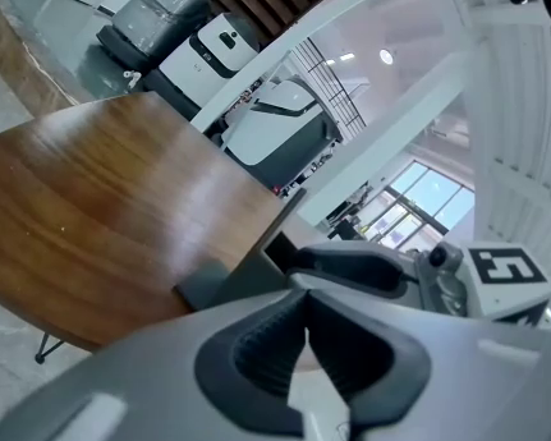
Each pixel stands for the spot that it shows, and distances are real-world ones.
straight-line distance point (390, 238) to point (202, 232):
22 ft
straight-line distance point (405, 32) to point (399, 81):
5 ft
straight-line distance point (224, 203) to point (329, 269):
1 ft
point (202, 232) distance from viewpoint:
1 ft
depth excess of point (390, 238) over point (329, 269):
18 ft
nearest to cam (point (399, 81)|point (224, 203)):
point (224, 203)
